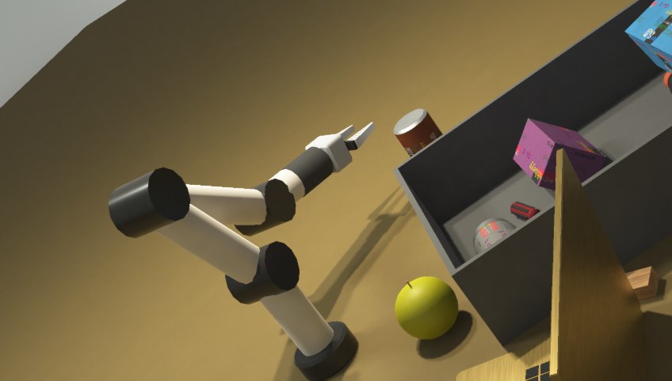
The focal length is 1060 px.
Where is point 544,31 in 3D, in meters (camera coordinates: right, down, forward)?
(0.406, -0.309, 2.067)

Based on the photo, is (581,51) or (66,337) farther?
(66,337)

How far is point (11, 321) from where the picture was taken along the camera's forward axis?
105.37 inches

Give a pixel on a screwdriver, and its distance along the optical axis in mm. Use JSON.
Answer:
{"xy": [523, 210], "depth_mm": 1499}

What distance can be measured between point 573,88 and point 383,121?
648 mm

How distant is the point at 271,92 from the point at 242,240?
5.089 ft

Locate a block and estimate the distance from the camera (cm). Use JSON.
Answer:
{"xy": [644, 282], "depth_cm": 120.2}

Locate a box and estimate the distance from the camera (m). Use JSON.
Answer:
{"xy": [544, 148], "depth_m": 1.448}

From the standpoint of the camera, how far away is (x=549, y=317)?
1294mm

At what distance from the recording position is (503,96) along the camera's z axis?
161.1 cm

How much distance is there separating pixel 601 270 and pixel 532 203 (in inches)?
18.65

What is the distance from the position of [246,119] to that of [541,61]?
1106 mm

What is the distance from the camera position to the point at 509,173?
165.5 cm

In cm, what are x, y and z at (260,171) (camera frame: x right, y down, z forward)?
(-17.4, -4.5, 244.0)

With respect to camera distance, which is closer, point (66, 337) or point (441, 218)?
point (441, 218)

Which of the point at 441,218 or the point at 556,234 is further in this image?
the point at 441,218

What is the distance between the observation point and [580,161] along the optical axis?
56.43 inches

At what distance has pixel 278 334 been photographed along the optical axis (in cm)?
170.6

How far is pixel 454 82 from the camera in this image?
2.143 metres

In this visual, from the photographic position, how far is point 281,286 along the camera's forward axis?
143.9 centimetres
